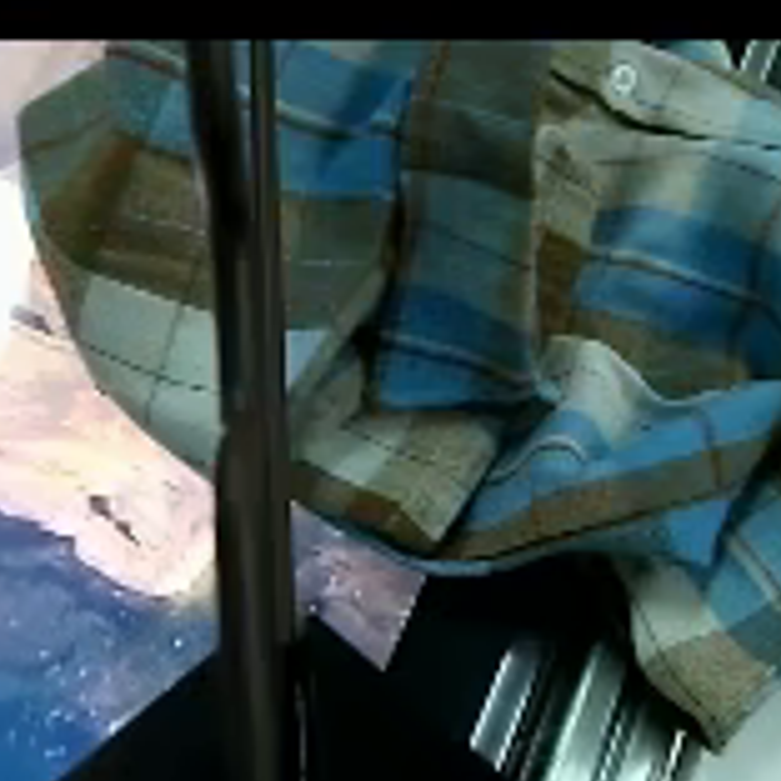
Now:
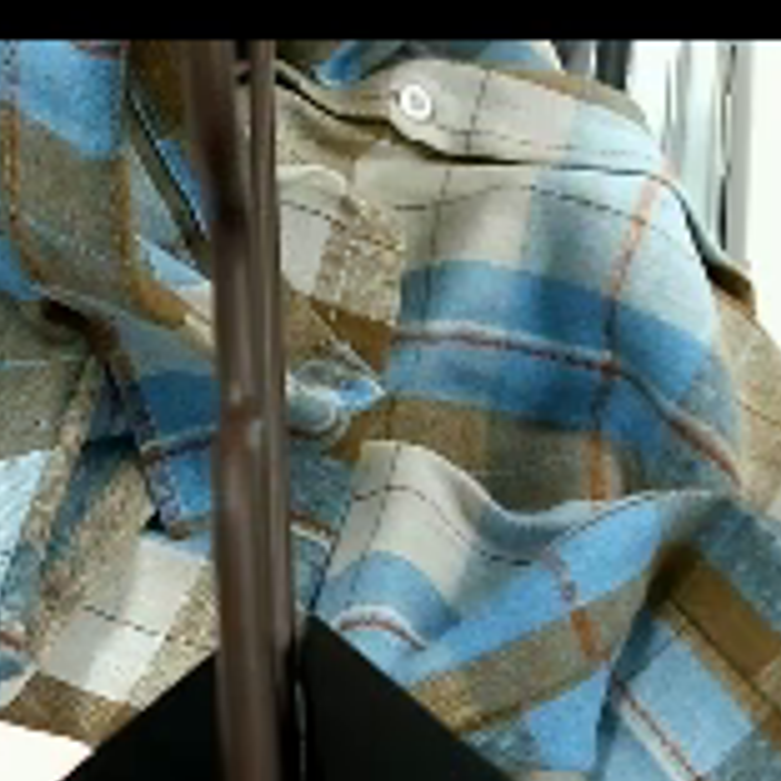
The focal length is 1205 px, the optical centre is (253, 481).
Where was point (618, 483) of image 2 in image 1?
[746, 382]
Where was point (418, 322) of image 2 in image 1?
[604, 248]
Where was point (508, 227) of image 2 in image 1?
[682, 183]
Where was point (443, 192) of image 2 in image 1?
[635, 153]
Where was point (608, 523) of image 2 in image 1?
[736, 399]
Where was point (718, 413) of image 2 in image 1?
out of view
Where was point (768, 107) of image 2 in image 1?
out of view
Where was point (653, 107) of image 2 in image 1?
out of view
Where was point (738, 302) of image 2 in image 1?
out of view
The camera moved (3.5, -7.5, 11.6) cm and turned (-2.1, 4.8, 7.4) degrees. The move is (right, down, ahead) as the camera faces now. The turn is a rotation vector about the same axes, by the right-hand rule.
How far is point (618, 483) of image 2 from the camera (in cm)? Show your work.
Match in image 1: (746, 382)
Lens distortion: small
Corrected for the turn = (746, 382) rotated by (2.1, -4.8, -7.4) degrees = (615, 286)
Shift in y = 286 - 483 = -197 px
Pixels from centre = 286 - 481 = -195 px
Depth = (focal length * move down - pixels from centre * move ahead) / shift = (1205 * (-7.5) - (-195) * 11.6) / (-197) = (-9037.5 - (-2262)) / (-197) = -6775.5 / (-197) = 34.4 cm
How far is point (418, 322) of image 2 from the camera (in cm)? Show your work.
Match in image 1: (604, 248)
Lens distortion: small
Corrected for the turn = (604, 248) rotated by (2.1, -4.8, -7.4) degrees = (464, 170)
Shift in y = 170 - 322 = -152 px
Pixels from centre = 170 - 481 = -311 px
Depth = (focal length * move down - pixels from centre * move ahead) / shift = (1205 * (-7.5) - (-311) * 11.6) / (-152) = (-9037.5 - (-3607.6)) / (-152) = -5429.9 / (-152) = 35.7 cm
